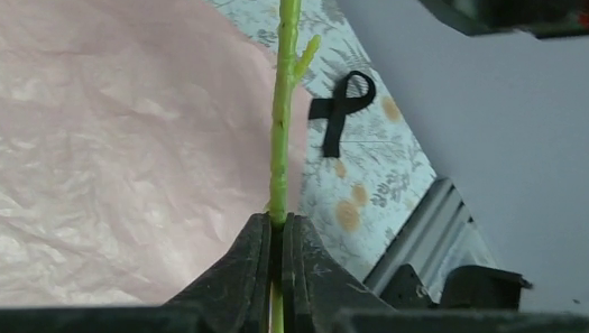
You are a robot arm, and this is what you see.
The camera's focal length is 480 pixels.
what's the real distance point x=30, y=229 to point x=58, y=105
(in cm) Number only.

9.2

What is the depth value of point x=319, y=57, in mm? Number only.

609

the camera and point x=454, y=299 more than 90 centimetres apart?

no

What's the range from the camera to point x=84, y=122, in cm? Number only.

35.3

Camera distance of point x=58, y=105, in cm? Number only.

34.4

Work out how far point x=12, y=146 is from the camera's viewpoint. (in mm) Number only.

315

